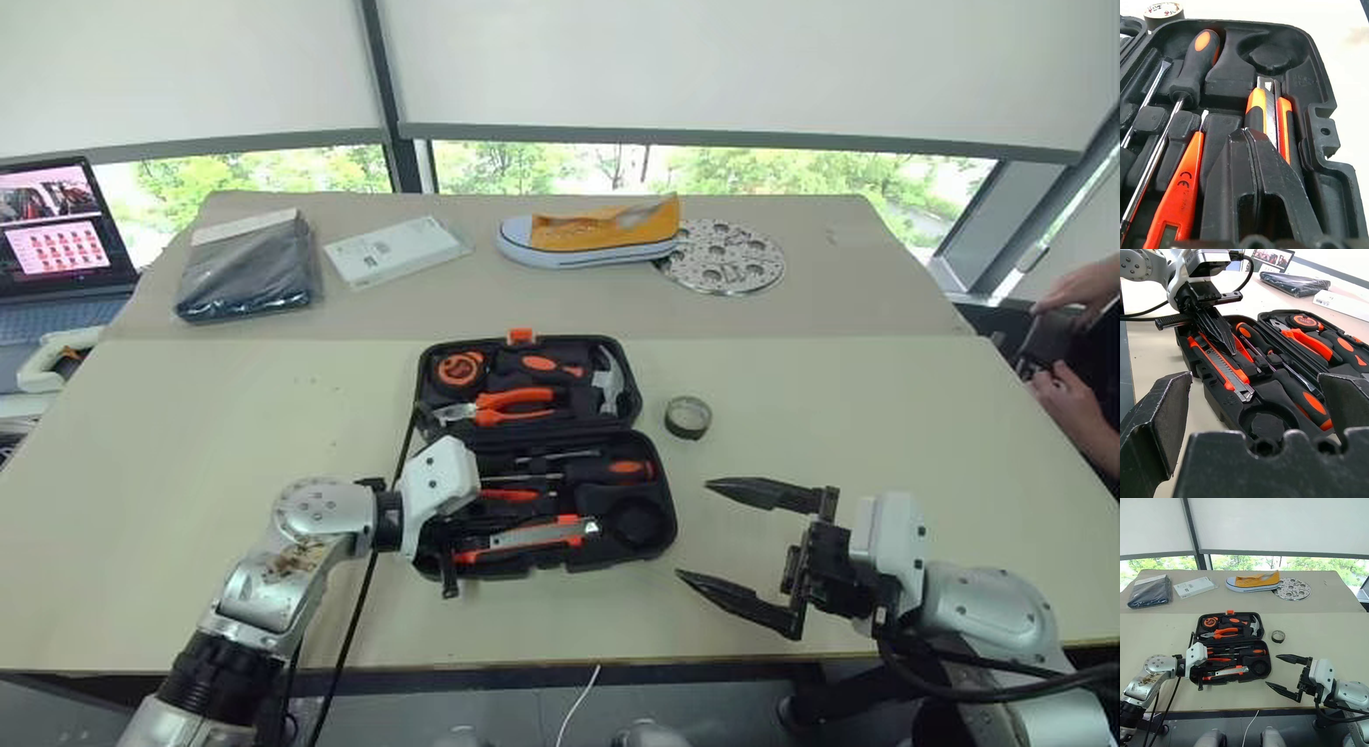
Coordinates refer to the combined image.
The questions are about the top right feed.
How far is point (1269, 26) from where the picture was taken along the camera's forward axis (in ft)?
0.584

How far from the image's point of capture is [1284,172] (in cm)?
6.7

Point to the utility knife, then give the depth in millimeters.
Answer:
(1267,122), 118 millimeters

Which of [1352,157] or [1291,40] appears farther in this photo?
[1291,40]

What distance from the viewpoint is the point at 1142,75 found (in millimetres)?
141

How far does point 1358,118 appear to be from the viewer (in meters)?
0.151

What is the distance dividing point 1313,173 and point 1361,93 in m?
0.102

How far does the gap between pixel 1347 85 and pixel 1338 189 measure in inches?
4.22

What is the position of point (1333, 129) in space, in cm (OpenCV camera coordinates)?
(4.7, 0.3, 11.1)

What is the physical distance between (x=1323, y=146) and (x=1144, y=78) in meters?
0.125

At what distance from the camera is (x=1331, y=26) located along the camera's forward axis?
237 mm

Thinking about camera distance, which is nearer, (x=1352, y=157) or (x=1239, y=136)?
(x=1239, y=136)

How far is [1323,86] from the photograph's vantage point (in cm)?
13.5

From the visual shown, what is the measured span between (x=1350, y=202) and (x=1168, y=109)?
113 mm

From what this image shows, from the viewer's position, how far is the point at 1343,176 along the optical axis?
0.096 metres

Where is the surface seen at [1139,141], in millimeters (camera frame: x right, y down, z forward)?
(-60, 10, 111)

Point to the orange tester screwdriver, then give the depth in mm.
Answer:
[1179,192], 91 mm

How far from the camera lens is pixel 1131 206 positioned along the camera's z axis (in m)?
0.090
